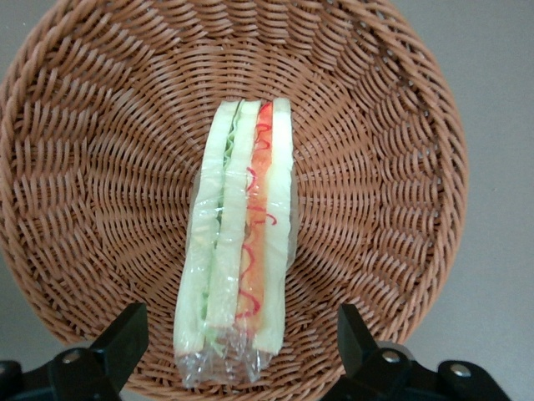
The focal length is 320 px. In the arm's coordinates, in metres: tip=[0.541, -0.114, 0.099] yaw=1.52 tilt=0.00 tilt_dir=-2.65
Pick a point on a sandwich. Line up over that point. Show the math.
Sandwich: pixel (238, 241)
Where the gripper would land: (245, 308)
Gap right in the image ≈ -0.002 m
Gap up in the image ≈ 0.037 m
Image right, in the arm's axes = (cos(yaw), sin(yaw)) = (cos(1.52), sin(1.52)) = (0.051, 0.999)
Image up, in the arm's axes = (-sin(yaw), cos(yaw)) = (-0.999, 0.051)
Move = gap right × image right + gap up × image up = -0.002 × (0.051, 0.999) + 0.037 × (-0.999, 0.051) = (-0.037, 0.000) m
Goal = tip + move = (0.541, -0.114) + (-0.037, 0.000) = (0.504, -0.114) m
Distance to move = √((-0.037)² + 0.000²) = 0.037 m
Lined up before the move (within 0.02 m)? 0.037 ≥ 0.02, so no
